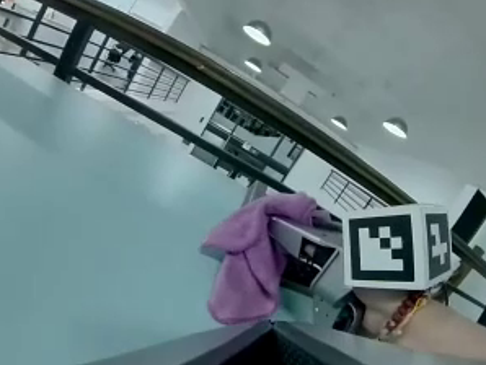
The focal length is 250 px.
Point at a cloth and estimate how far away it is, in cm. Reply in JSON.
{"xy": [240, 263], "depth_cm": 28.8}
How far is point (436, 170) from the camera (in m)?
4.966
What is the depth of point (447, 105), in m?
3.695
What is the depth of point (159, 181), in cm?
41.9
